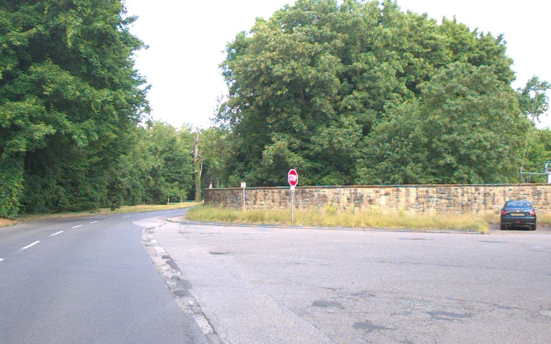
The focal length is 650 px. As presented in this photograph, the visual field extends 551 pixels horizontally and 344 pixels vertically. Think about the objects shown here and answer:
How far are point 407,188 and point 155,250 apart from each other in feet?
89.2

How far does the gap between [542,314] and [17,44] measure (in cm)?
2838

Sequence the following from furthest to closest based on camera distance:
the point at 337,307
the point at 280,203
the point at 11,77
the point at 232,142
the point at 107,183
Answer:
the point at 232,142
the point at 107,183
the point at 280,203
the point at 11,77
the point at 337,307

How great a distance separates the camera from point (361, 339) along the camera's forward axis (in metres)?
7.05

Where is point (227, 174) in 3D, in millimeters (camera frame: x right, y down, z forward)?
(-5153, 228, 69789)

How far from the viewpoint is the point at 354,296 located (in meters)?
9.86

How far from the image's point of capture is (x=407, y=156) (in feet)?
166

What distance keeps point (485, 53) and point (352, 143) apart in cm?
2000

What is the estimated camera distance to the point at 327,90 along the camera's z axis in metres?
58.9

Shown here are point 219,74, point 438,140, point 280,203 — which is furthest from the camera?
point 219,74

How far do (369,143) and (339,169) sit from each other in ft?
30.8

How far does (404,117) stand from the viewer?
2045 inches

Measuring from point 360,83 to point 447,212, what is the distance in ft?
76.4

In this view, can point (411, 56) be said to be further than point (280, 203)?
Yes

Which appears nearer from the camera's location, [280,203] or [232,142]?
[280,203]

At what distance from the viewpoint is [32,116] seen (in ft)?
107

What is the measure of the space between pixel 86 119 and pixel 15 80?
175 inches

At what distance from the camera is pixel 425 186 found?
40.9m

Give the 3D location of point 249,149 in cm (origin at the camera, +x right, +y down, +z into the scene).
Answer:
(-251, -201, 6251)

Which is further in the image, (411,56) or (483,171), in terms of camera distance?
(411,56)

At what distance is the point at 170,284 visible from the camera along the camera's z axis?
10649mm

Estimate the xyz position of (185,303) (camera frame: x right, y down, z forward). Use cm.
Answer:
(-122, 170, 873)

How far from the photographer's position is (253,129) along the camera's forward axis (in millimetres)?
64090
